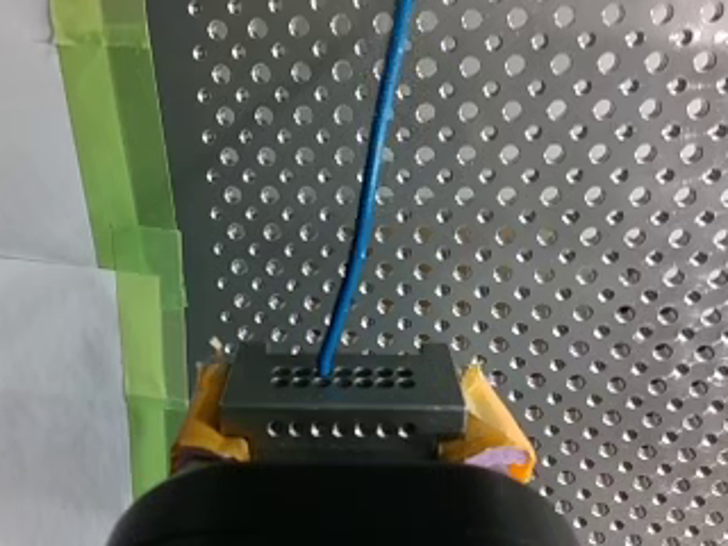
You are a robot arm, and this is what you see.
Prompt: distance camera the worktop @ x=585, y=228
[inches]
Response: 13.4 inches

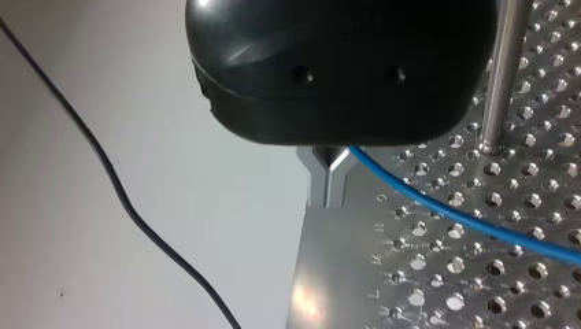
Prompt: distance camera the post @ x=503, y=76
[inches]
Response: 7.8 inches

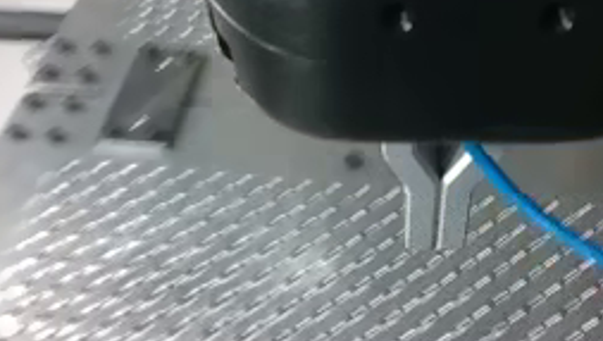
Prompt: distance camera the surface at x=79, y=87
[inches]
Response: 22.2 inches

